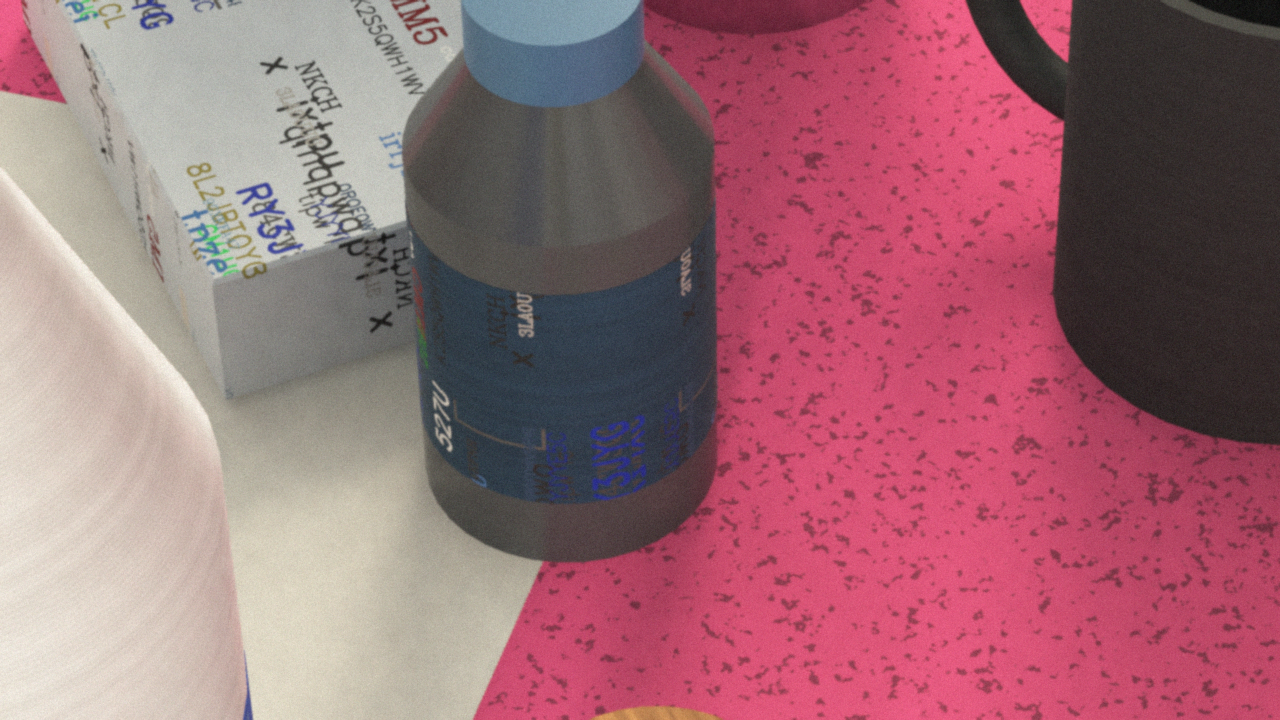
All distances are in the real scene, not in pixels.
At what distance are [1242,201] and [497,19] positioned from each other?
13.7 centimetres

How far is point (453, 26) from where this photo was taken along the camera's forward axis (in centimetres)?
81.7

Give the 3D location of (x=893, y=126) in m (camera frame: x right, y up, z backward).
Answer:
(0.050, 0.046, -0.841)

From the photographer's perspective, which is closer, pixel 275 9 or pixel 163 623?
pixel 163 623

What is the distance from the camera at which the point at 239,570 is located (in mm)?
758

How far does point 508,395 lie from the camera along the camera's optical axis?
0.73m

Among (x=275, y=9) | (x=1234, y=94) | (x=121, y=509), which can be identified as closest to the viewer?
(x=121, y=509)

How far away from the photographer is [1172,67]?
0.73m

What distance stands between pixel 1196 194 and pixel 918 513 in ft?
0.25

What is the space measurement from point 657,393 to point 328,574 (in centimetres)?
6.9

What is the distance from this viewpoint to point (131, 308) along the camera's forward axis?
80.7 cm

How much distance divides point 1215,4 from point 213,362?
0.650 ft

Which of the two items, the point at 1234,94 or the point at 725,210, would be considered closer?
the point at 1234,94

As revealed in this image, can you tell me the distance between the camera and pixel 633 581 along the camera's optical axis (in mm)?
754

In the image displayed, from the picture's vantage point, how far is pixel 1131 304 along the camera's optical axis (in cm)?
76.8

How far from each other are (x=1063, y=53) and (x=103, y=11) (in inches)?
7.50

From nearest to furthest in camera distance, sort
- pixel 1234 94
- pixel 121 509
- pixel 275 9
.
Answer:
pixel 121 509 → pixel 1234 94 → pixel 275 9

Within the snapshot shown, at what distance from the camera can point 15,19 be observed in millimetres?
869

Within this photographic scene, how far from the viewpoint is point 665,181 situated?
2.328 feet

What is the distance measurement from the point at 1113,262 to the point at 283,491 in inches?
6.08

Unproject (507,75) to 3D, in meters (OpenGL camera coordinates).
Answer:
(-0.022, 0.046, -0.697)

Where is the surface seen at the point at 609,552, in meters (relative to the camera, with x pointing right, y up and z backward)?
(-0.005, -0.034, -0.757)
